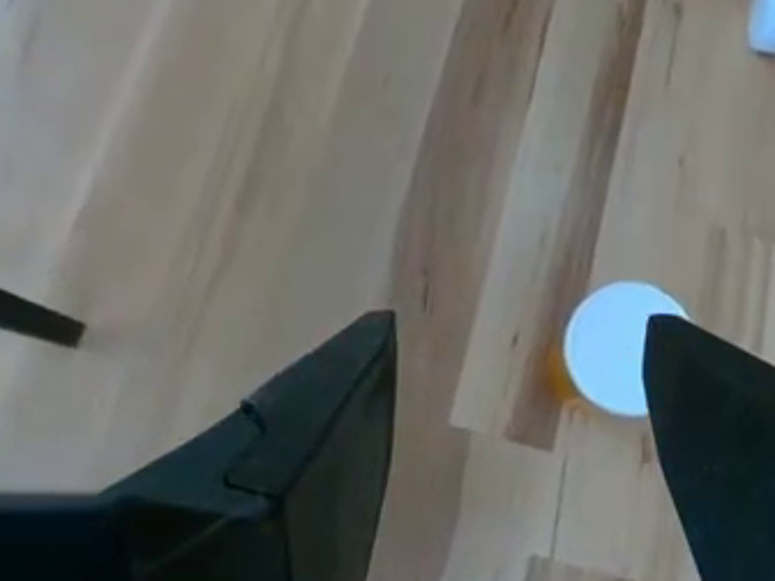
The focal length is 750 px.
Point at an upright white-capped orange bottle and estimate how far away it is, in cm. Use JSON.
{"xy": [621, 349], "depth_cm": 25.3}
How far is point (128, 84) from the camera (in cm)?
34.3
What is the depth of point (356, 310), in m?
0.317
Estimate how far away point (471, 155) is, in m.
0.341
